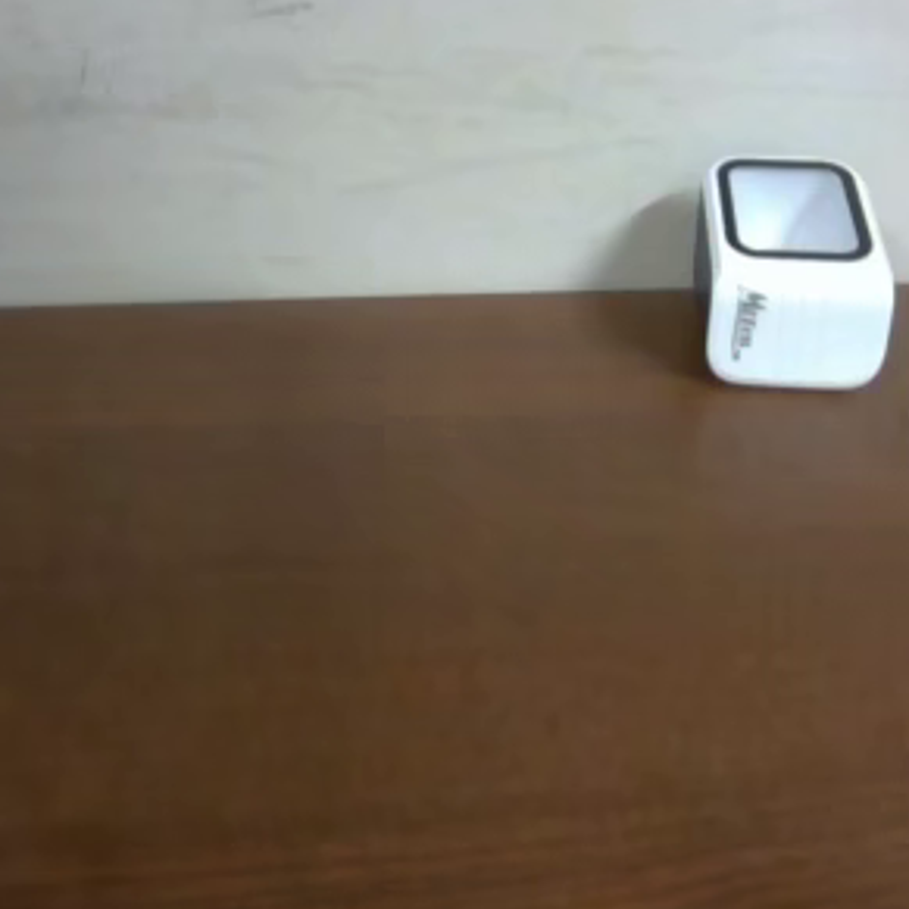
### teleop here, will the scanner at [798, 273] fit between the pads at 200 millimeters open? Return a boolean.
true

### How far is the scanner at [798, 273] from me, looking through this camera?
506 millimeters

